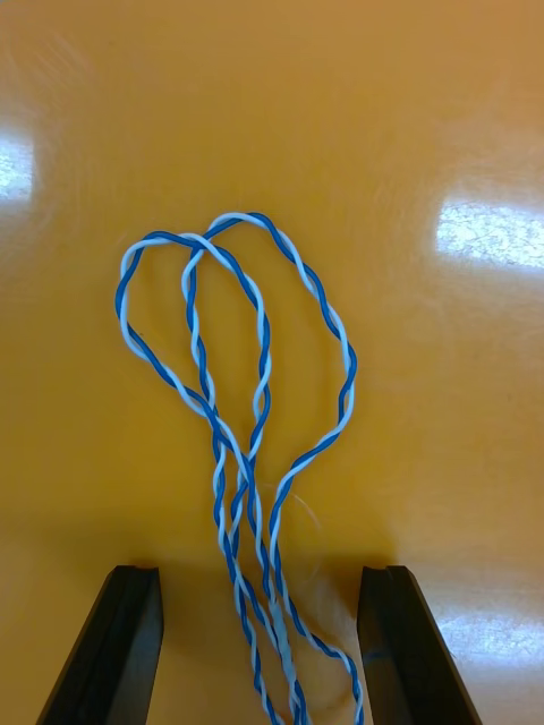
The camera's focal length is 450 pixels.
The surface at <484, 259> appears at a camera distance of 8.7 centimeters.
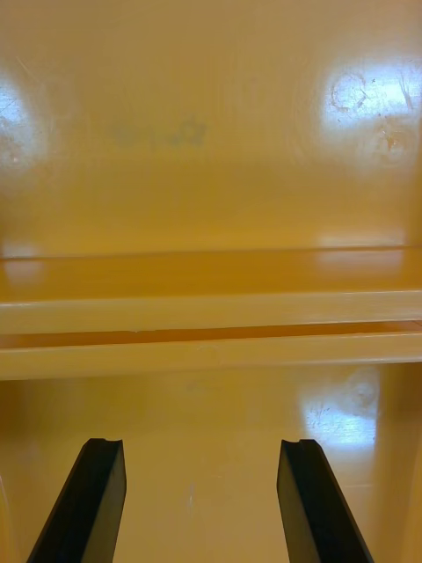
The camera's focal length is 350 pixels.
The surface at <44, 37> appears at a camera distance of 17.1 centimeters.
